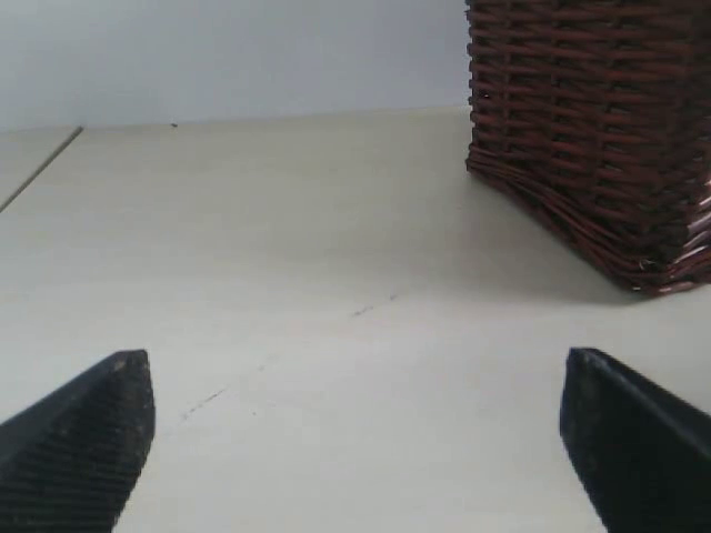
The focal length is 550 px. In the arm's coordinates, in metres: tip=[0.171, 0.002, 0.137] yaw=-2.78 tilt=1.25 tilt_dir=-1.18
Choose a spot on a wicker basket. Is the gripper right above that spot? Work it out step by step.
Wicker basket: pixel (591, 89)
Where the gripper would land: below the picture
Offset right in the picture ≈ 0.158 m
Offset up in the picture ≈ 0.293 m
Picture right, in the arm's axes = (cos(yaw), sin(yaw)) = (cos(-2.78), sin(-2.78)) = (-0.935, -0.354)
Picture up, in the arm's axes = (-sin(yaw), cos(yaw)) = (0.354, -0.935)
Move = offset right × picture right + offset up × picture up = 0.158 × (-0.935, -0.354) + 0.293 × (0.354, -0.935) = (-0.044, -0.330) m
Target = tip + move = (0.171, 0.002) + (-0.044, -0.330) = (0.127, -0.328) m
Distance to move = √((-0.044)² + (-0.330)²) = 0.333 m
Lined up (within 0.02 m)? 0.333 ≥ 0.02, so no
